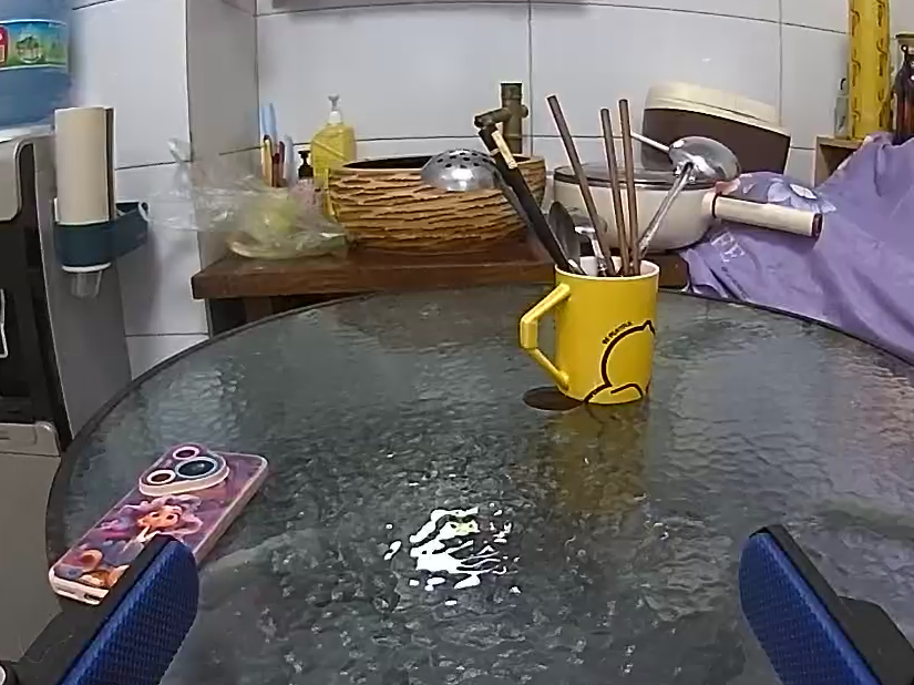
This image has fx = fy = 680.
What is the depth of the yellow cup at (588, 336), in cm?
55.1
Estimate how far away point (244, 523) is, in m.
0.383
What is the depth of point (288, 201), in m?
1.120
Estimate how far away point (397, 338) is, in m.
0.714
